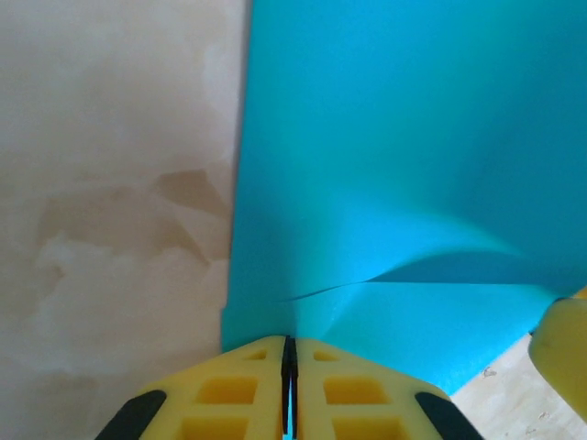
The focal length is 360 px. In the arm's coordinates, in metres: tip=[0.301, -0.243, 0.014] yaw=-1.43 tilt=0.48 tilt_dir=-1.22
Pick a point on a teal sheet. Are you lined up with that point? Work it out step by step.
Teal sheet: pixel (410, 217)
Going straight down, the gripper lands at: (288, 351)
Gap right in the image ≈ 0.036 m
Gap up in the image ≈ 0.032 m
Image right, in the arm's axes = (cos(yaw), sin(yaw)) = (cos(-1.43), sin(-1.43)) = (0.140, -0.990)
Image up, in the arm's axes = (-sin(yaw), cos(yaw)) = (0.990, 0.140)
Move = gap right * image right + gap up * image up = 0.036 * (0.140, -0.990) + 0.032 * (0.990, 0.140) = (0.037, -0.031) m
Target = tip + move = (0.301, -0.243) + (0.037, -0.031) = (0.338, -0.274) m
Length of the move = sqrt(0.037^2 + (-0.031)^2) = 0.048 m
Lined up (within 0.02 m)? 0.048 >= 0.02, so no
